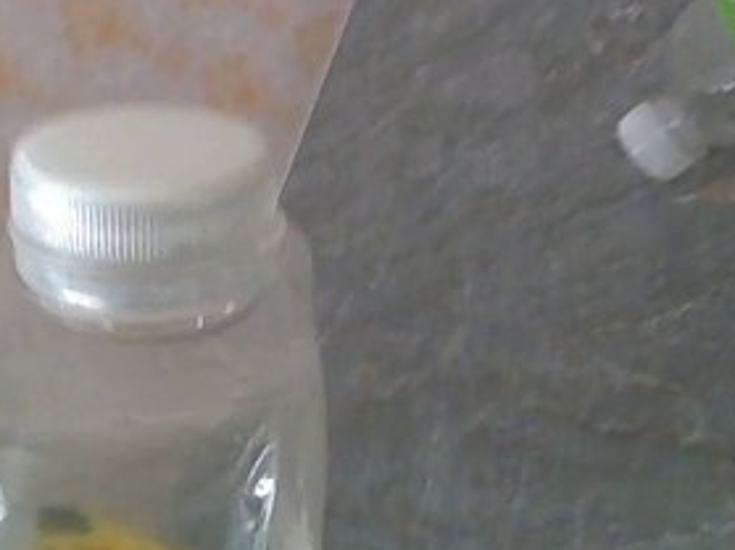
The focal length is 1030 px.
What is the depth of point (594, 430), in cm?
43.0
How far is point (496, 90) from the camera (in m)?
0.586
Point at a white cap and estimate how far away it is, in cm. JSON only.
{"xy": [662, 140], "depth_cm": 40.8}
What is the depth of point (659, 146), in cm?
41.0
